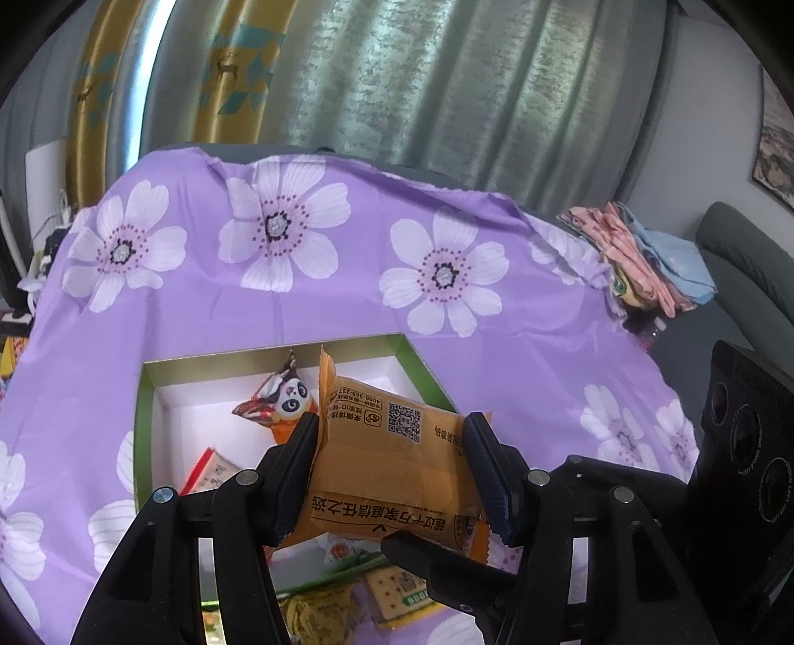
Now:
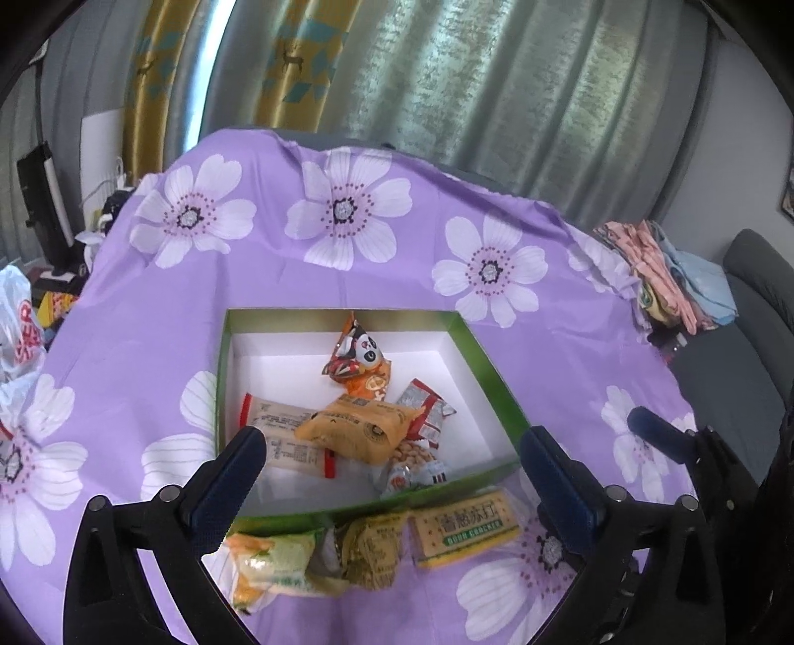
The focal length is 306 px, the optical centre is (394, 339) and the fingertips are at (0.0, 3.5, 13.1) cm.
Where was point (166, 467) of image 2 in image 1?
[111, 537]
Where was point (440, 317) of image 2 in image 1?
[385, 340]
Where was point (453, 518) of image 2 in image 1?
[412, 576]
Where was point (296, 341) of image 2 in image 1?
[227, 387]
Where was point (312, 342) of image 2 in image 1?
[245, 385]
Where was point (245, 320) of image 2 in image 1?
[164, 372]
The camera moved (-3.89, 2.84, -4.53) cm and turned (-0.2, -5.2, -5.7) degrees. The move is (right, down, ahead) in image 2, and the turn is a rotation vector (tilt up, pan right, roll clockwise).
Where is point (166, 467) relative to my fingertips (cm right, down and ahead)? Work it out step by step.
In image 1: (111, 537)
Lens distortion: too large to triangulate
Depth by eye: about 19.3 cm
Right of the camera: about -19.7 cm
Down from the camera: about 11.1 cm
From the fingertips = (right, down, depth) - fingertips = (-19.7, 11.1, 19.3) - (0.0, 3.5, 13.1) = (-19.7, 7.6, 6.2) cm
Between the fingers? no
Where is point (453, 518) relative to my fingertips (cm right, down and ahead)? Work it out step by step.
In image 1: (412, 576)
Lens distortion: too large to triangulate
Depth by eye: about 23.2 cm
Right of the camera: about 5.2 cm
Down from the camera: about 15.7 cm
From the fingertips = (right, down, depth) - fingertips = (5.2, 15.7, 23.2) - (0.0, 3.5, 13.1) = (5.2, 12.2, 10.1) cm
Between the fingers? no
